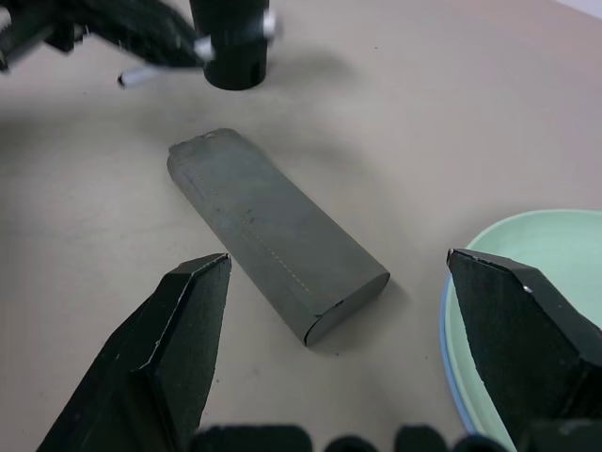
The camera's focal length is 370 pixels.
Prompt: the point at (357, 239) or the point at (317, 106) nearer to camera
Response: The nearer one is the point at (357, 239).

Prompt: Does the point at (282, 66) lie farther from the camera than the point at (205, 157)?
Response: Yep

Prompt: camera distance: the point at (122, 168) less than the point at (180, 285)?
Response: Nope

Prompt: What's the range from the camera to the point at (204, 322)?
Response: Its depth is about 3.2 in.

Prompt: Please compute the straight-line distance between the point at (357, 239) and the point at (282, 66).
Response: Close to 9.1 in.

